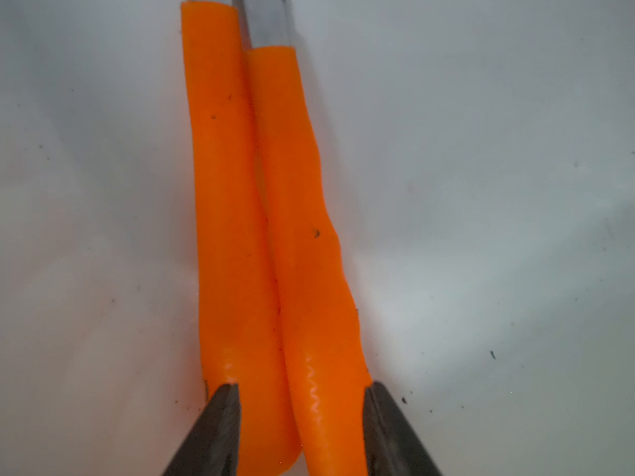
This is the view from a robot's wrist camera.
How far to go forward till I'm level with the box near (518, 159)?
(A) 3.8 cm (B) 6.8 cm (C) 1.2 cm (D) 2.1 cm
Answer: (B)
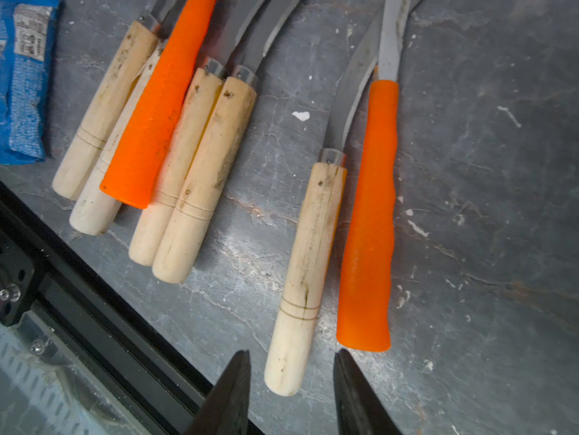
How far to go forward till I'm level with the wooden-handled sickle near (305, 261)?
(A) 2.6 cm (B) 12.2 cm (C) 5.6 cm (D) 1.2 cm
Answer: (C)
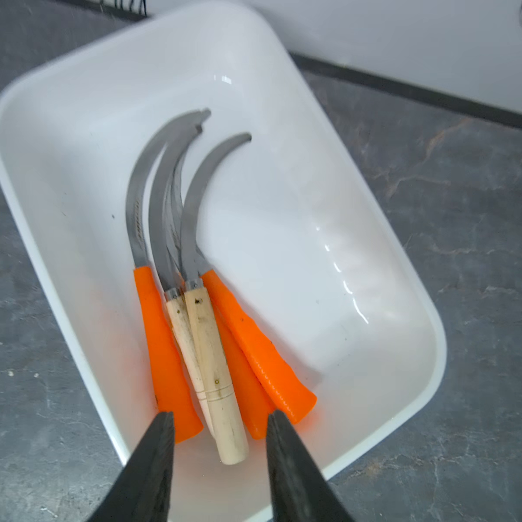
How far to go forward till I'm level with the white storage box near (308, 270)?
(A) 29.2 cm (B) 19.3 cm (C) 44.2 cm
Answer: (B)
